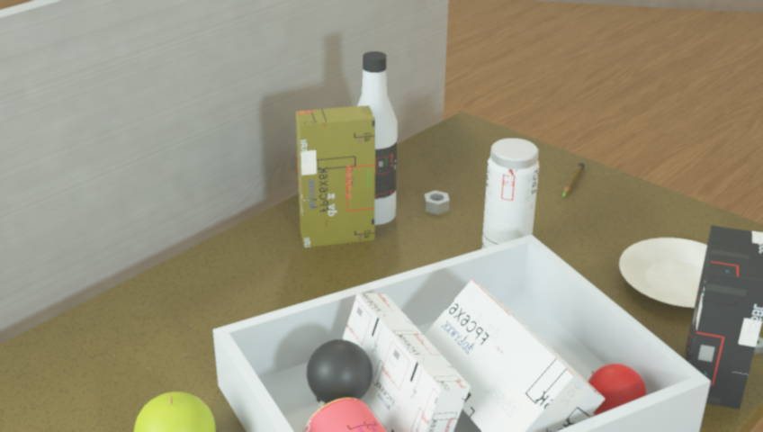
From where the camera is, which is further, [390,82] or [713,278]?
[390,82]

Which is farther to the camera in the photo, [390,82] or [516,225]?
[390,82]

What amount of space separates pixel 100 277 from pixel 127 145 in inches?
6.91

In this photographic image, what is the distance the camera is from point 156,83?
1251mm

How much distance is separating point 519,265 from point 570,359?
0.451 feet

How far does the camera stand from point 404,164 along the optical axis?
5.017 ft

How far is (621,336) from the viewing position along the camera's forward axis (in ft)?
3.576

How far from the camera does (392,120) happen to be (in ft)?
4.332

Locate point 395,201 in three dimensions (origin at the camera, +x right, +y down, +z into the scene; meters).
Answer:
(0.019, -0.020, 1.390)

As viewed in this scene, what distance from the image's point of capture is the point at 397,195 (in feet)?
4.754

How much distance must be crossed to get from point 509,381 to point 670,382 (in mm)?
178

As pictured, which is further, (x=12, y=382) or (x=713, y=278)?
(x=12, y=382)

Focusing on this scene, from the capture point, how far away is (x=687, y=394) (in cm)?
99.0

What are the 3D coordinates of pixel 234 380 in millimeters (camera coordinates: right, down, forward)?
(-148, 165, 1032)

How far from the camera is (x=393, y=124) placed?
4.336 feet

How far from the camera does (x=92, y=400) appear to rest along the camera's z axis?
1076 mm

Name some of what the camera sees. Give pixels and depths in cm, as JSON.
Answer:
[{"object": "box", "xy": [336, 175], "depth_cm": 128.5}, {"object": "nut", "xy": [436, 202], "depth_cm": 139.9}]

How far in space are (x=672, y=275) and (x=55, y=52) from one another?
0.779 metres
